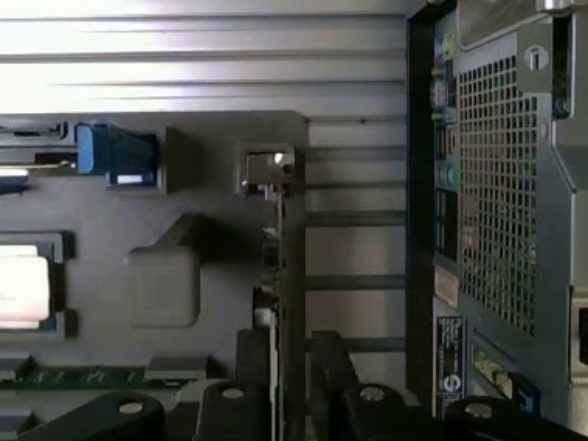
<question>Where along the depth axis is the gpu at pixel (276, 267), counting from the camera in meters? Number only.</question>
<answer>0.30</answer>
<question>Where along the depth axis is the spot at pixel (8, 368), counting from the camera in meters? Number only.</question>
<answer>0.35</answer>
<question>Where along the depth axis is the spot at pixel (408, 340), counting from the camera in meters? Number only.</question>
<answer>0.38</answer>
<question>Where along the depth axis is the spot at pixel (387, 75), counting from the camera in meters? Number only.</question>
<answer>0.37</answer>
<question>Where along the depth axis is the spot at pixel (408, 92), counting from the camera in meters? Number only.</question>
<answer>0.36</answer>
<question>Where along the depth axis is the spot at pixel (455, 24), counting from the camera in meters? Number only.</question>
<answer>0.32</answer>
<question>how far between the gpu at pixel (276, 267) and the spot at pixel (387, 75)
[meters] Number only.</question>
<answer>0.15</answer>
